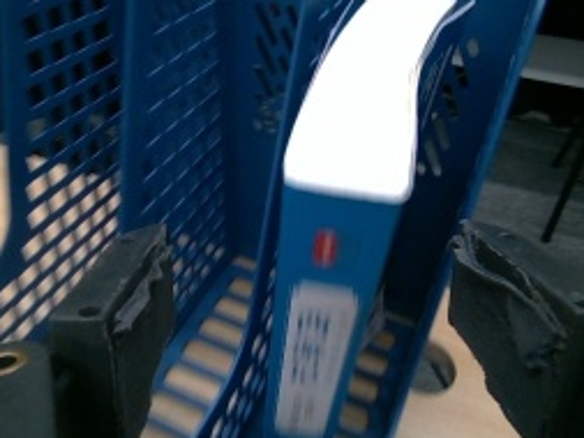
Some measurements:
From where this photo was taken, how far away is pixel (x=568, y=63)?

~1814 millimetres

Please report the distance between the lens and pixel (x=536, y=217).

~1673 millimetres

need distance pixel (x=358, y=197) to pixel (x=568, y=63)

~2016 millimetres

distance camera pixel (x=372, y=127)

~140 millimetres

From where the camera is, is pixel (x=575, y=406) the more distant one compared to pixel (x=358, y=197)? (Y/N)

N

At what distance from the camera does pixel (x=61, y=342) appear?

~68 millimetres

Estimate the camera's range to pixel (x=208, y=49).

~298 millimetres

